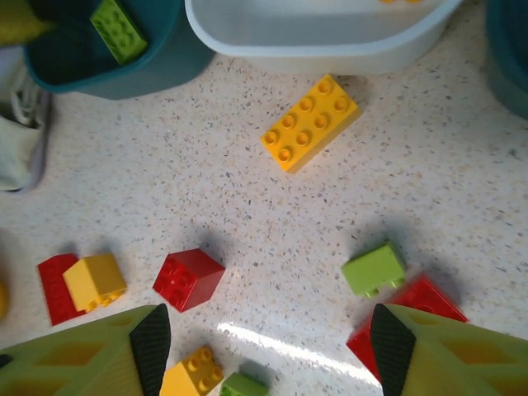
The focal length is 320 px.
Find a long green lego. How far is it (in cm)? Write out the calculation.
Pixel: (378, 268)
Opposite edges: (349, 285), (398, 261)
Size in pixels = √((398 − 349)² + (285 − 261)²) = 55 px
Real size ≈ 3.1 cm
Distance = focal length × real size ÷ size in pixels = 320 × 3.1 ÷ 55 = 18.0 cm
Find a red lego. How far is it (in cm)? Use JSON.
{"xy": [190, 275], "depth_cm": 23.0}
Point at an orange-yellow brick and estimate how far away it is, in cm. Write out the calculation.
Pixel: (327, 110)
Opposite edges: (274, 157), (345, 93)
Size in pixels = √((345 − 274)² + (157 − 93)²) = 96 px
Real size ≈ 6.1 cm
Distance = focal length × real size ÷ size in pixels = 320 × 6.1 ÷ 96 = 20.3 cm
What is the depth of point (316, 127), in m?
0.208
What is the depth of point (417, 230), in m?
0.205
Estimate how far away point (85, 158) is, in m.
0.330
